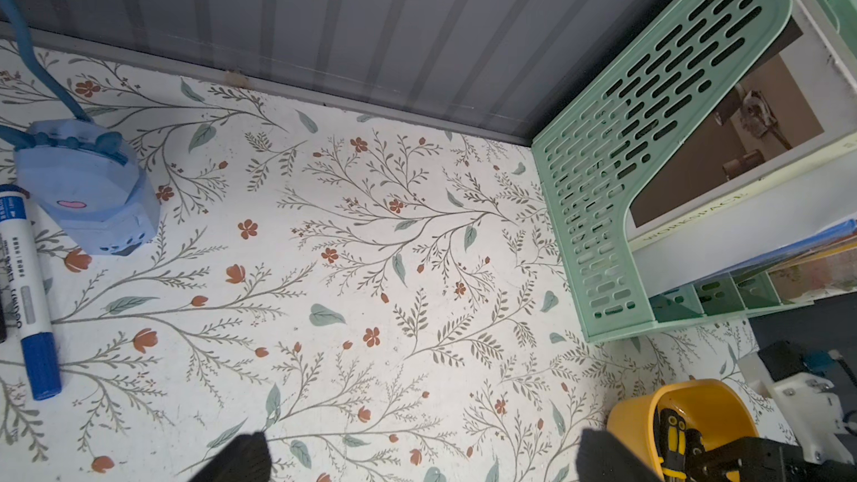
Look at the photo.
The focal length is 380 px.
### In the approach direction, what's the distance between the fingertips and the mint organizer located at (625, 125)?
329mm

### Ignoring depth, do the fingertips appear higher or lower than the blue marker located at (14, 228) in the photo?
Lower

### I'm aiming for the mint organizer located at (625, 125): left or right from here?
Right

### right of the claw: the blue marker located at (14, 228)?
No

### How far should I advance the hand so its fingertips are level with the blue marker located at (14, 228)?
165mm

